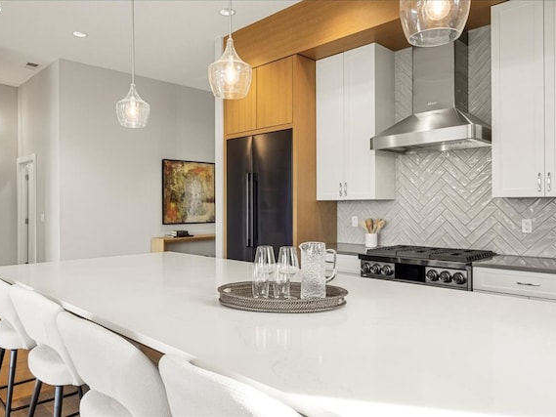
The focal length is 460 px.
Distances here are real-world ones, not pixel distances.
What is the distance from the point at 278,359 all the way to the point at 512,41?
2.92 m

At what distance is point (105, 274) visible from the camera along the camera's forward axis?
234cm

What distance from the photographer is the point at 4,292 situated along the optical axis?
193 centimetres

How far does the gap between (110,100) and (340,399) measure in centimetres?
573

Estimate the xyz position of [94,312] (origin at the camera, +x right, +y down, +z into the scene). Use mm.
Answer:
(-618, 351, 1519)

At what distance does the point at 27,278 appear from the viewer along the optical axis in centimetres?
224

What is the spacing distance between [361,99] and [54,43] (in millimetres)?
3347

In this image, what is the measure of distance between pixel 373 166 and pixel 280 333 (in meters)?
2.74

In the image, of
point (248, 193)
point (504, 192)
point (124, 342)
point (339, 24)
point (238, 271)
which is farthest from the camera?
point (248, 193)

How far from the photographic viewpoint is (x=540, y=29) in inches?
115

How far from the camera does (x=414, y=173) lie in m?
3.92

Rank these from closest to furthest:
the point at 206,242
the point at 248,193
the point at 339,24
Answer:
the point at 339,24, the point at 248,193, the point at 206,242

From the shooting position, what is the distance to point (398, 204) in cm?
402

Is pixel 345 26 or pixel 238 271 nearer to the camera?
pixel 238 271

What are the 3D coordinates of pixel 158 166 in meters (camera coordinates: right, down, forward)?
(-1.65, -0.58, 6.26)

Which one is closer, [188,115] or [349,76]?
[349,76]

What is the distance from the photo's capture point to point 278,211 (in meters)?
4.11

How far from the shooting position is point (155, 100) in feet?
20.5

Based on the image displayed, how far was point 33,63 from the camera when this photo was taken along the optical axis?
5572 millimetres

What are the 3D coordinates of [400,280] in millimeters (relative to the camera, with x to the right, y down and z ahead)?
(871, 516, 3269)

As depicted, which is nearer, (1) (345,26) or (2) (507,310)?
(2) (507,310)

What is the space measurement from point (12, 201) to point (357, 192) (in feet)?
17.8

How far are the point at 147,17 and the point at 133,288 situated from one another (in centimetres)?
310
